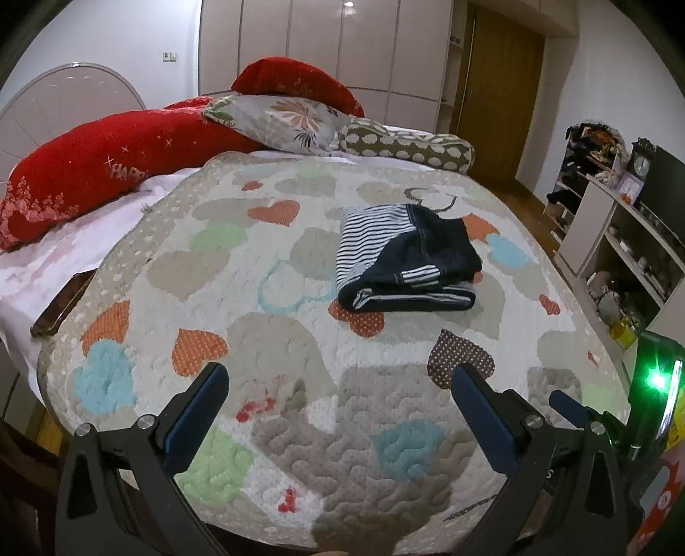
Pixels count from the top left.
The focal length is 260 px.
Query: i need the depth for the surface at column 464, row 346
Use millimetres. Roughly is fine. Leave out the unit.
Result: 252
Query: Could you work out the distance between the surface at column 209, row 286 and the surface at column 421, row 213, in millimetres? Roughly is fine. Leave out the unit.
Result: 284
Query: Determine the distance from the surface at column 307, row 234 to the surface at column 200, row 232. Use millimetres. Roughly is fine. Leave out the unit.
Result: 180
